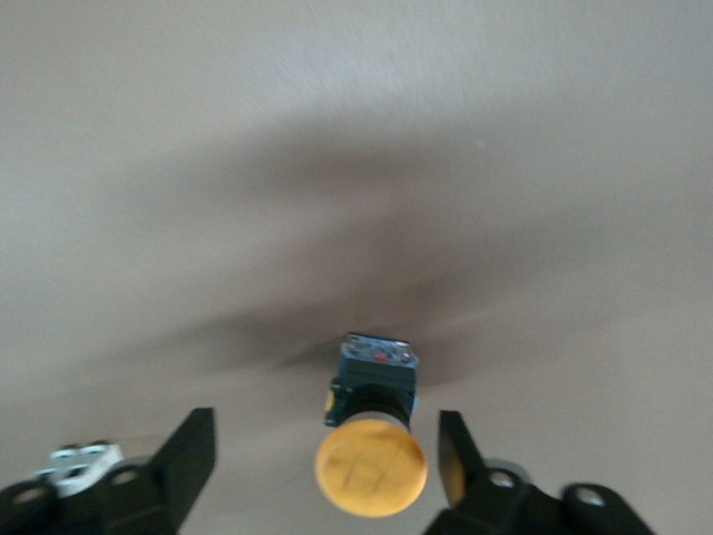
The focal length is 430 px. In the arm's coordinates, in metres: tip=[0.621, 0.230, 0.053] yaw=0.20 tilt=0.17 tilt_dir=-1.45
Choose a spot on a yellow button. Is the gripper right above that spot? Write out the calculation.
Yellow button: at (372, 461)
Going straight down, the gripper lands at: (330, 426)
Gap right in the image ≈ 0.015 m
Gap up in the image ≈ 0.000 m
Image right, in the arm's axes = (cos(yaw), sin(yaw)) = (cos(0.20), sin(0.20)) = (0.980, 0.199)
Image up, in the arm's axes = (-sin(yaw), cos(yaw)) = (-0.199, 0.980)
Move = gap right · image right + gap up · image up = 0.015 · (0.980, 0.199) + 0.000 · (-0.199, 0.980) = (0.015, 0.003) m
Goal = tip + move = (0.621, 0.230) + (0.015, 0.003) = (0.636, 0.233) m
Distance to move = √(0.015² + 0.003²) = 0.015 m
Lined up (within 0.02 m)? 0.015 < 0.02, so yes
